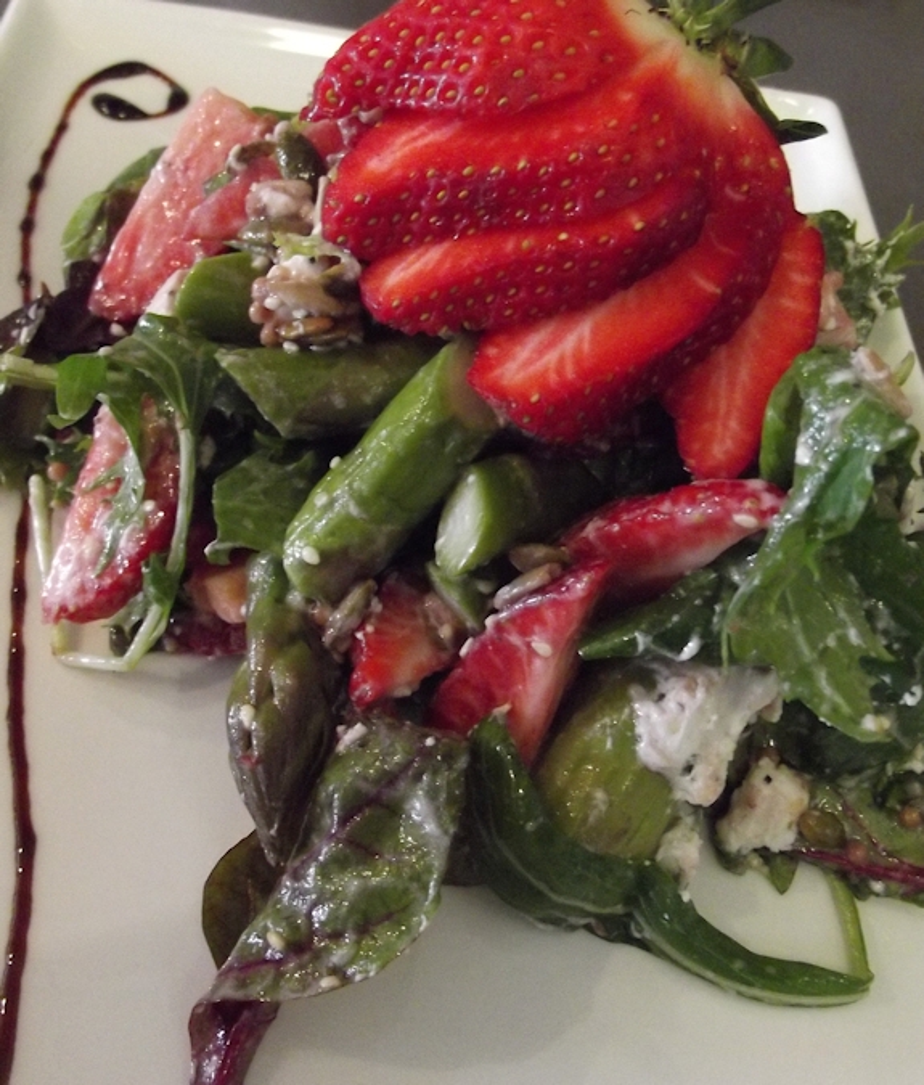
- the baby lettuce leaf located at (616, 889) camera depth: 16.8 cm.
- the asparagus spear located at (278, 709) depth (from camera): 17.2 cm.
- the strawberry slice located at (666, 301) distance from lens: 17.6 cm.
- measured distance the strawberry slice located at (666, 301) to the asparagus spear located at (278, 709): 6.7 cm.
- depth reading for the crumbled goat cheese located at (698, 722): 16.9 cm.
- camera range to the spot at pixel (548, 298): 17.4 cm.
